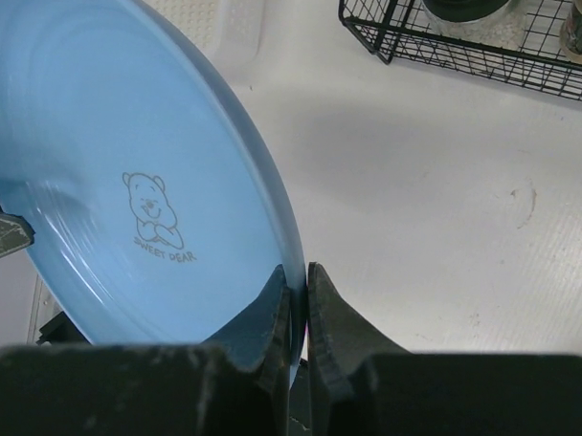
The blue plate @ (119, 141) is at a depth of 6.6 inches.
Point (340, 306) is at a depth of 3.9 inches.
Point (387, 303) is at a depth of 16.0 inches.
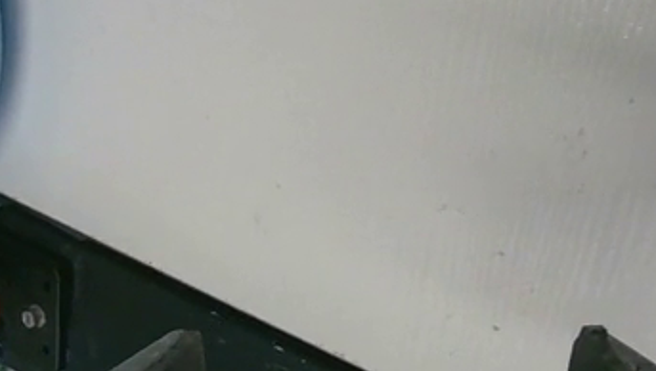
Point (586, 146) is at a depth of 10.6 inches.
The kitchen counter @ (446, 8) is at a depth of 11.5 inches.
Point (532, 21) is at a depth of 10.7 inches.
